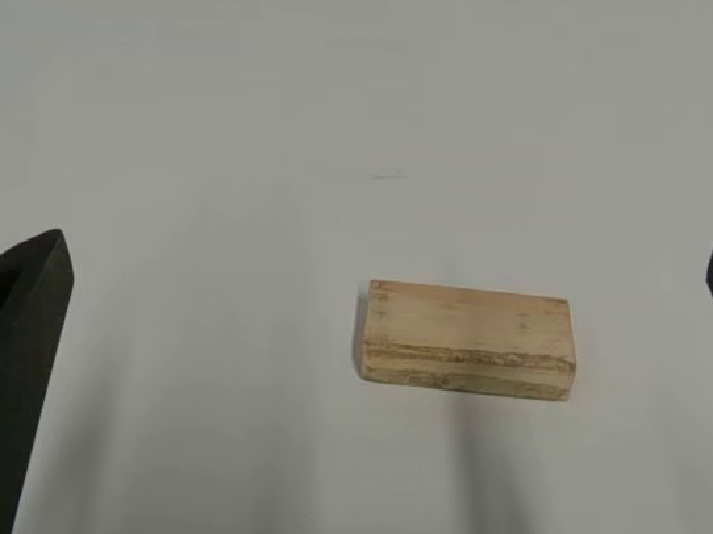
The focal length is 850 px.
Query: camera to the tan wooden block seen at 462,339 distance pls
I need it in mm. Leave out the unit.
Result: 241
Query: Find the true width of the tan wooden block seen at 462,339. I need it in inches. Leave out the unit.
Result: 1.2
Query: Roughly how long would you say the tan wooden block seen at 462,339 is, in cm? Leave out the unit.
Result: 6.0
